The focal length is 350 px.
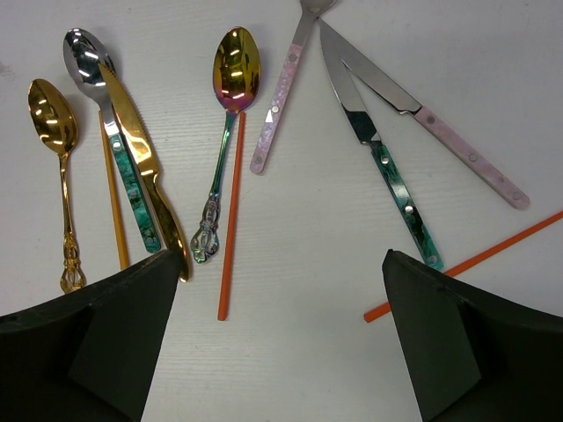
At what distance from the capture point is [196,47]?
12.39 inches

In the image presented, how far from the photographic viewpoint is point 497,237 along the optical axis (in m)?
0.284

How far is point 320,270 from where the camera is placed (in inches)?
11.91

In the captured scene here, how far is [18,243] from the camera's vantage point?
338 millimetres

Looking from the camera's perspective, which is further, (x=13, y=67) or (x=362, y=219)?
(x=13, y=67)

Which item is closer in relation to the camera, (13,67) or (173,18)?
(173,18)

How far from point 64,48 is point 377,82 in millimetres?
276

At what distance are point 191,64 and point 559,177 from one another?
32.7cm

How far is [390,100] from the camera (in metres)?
0.290

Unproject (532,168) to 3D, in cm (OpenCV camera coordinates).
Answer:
(20.8, -3.4, 28.0)

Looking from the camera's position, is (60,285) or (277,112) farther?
(60,285)

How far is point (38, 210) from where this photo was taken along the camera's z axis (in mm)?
335

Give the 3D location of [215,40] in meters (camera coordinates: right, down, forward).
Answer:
(-0.057, -0.153, 0.312)

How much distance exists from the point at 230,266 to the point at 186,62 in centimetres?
19.0

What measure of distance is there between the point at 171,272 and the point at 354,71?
236 millimetres

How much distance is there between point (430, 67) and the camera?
0.290m

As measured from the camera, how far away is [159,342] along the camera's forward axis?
12.9 cm

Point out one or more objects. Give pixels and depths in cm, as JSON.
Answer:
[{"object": "rainbow spoon", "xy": [234, 75], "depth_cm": 28.4}, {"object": "table", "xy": [307, 351], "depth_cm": 30.4}]
